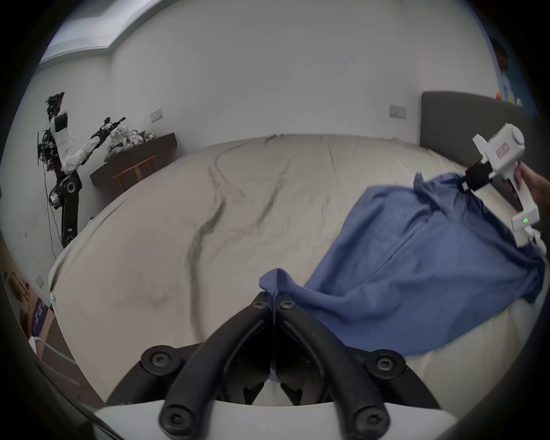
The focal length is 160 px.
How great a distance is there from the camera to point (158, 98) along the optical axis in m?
1.002

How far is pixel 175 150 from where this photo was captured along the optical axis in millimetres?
1330

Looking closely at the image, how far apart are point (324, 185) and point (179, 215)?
340mm

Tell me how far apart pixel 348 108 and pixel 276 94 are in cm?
56.0

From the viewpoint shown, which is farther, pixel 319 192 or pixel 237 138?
pixel 237 138

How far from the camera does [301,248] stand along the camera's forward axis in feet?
0.707

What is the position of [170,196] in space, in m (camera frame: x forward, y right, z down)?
(0.435, -0.325, -0.076)

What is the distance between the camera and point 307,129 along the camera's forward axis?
1.128 m

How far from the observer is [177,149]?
4.342 feet

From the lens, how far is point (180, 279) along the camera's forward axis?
0.606 ft

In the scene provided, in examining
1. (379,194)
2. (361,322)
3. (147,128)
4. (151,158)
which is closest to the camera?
(361,322)

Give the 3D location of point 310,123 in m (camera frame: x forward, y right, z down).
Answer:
(1.096, 0.269, -0.750)

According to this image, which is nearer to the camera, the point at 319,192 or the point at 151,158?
the point at 319,192

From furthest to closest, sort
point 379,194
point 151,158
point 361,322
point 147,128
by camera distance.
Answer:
1. point 147,128
2. point 151,158
3. point 379,194
4. point 361,322

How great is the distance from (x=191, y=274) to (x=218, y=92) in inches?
55.78

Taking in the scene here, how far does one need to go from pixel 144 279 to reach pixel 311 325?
0.820 ft

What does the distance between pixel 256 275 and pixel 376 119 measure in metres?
1.433

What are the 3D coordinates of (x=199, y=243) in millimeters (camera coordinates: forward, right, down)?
(242, -121, 36)

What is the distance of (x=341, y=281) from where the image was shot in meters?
0.162

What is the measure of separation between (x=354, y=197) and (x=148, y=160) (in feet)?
4.657

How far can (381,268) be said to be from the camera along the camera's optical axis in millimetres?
161

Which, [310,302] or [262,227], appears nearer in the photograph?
[310,302]

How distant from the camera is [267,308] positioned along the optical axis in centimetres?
8.4
